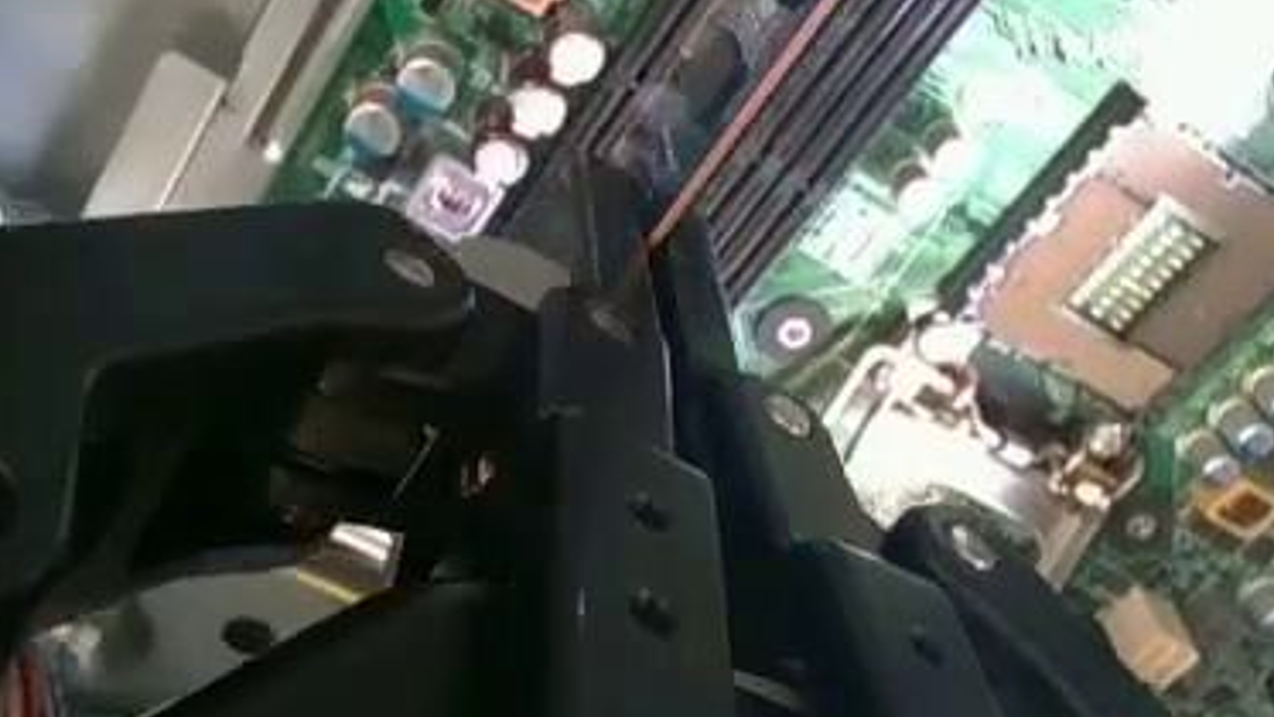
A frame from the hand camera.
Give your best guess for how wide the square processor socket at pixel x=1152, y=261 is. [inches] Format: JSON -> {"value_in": 1.5}
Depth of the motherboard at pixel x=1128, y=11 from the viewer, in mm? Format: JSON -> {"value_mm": 182}
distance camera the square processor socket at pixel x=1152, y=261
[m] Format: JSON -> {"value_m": 0.202}
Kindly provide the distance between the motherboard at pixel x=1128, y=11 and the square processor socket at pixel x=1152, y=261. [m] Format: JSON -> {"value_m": 0.041}
